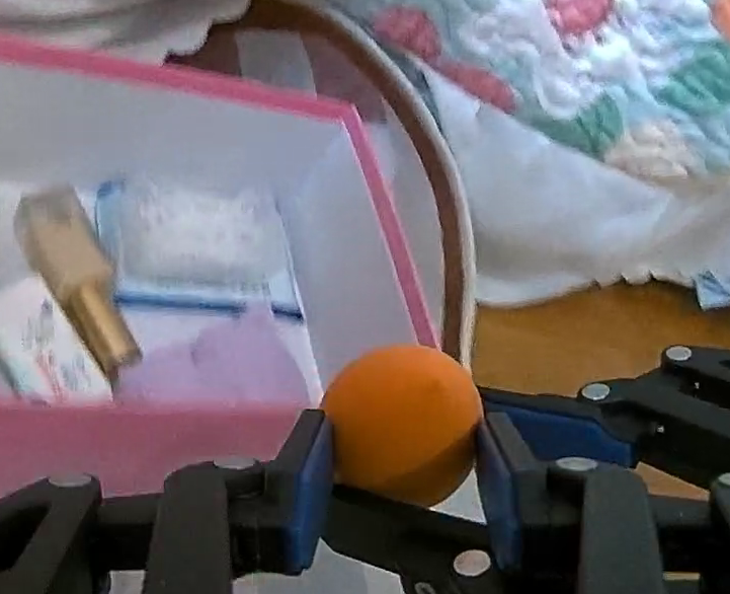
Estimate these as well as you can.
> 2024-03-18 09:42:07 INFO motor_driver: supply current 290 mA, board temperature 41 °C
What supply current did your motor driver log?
The motor driver logged a supply current of 290 mA.
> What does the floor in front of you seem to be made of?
Wood, or something wood-like
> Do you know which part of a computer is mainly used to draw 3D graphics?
The graphics processor (GPU)
> Which is closer: pixel 209,335, pixel 73,505?
Pixel 73,505
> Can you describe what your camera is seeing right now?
My gripper is in the foreground, with a round orange object between its fingers. Behind it is an open box with a few items inside, resting on something with a curved rim. A colourful floral fabric and a brown floor are visible on the right.
> How far off is the gold bottle at 78,279 from whoever took this picture?
37.2 cm
> Is pixel 394,456 more in the foreground than the open pink box at 37,431? Yes or no?
Yes
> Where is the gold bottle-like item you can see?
It is in the open box with the pink rim.
